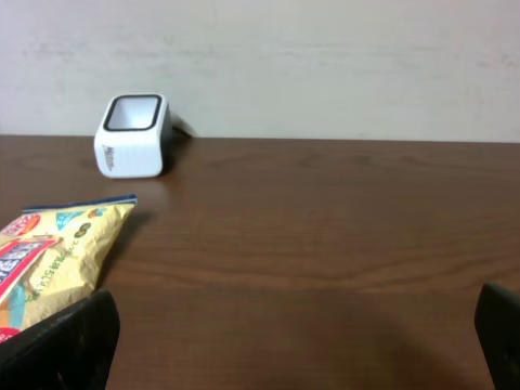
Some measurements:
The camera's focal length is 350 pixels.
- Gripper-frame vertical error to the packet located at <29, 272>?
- Down 11.3 cm.
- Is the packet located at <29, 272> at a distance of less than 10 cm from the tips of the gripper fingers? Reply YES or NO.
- NO.
